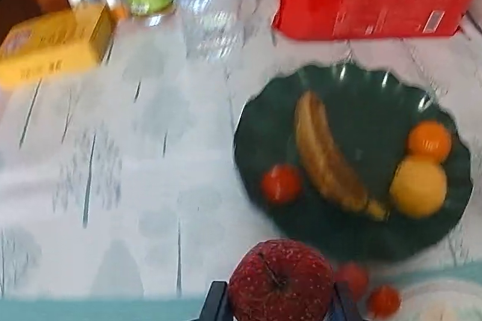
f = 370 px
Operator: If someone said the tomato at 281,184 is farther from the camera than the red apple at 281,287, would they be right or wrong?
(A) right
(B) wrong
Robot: A
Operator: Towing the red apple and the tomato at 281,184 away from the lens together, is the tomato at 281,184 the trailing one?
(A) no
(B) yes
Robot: A
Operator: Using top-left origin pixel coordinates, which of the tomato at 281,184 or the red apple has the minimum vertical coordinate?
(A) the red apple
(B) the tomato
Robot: B
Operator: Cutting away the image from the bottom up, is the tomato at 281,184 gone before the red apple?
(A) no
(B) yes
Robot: A
